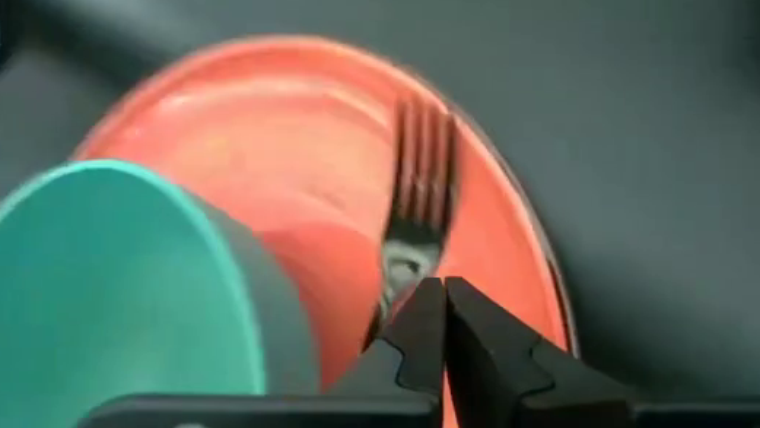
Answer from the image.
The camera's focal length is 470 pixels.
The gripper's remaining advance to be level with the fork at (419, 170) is 2.7 inches.
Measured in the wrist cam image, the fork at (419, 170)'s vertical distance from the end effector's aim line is 0.4 inches up.
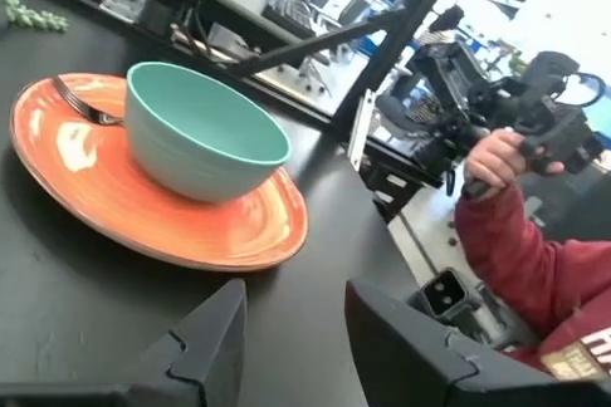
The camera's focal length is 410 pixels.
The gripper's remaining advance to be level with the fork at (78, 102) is 11.1 inches.
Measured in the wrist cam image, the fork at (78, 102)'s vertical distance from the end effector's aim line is 1.5 inches up.
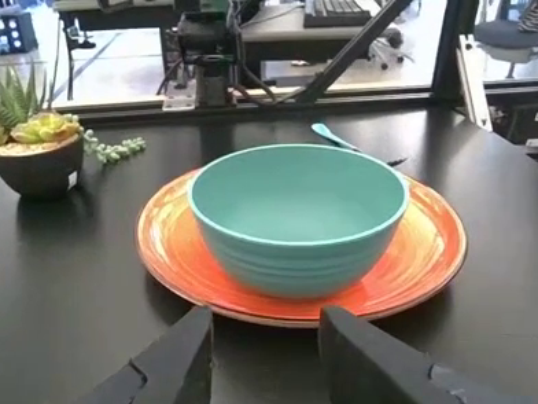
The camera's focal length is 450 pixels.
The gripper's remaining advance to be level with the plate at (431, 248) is 8.8 inches.
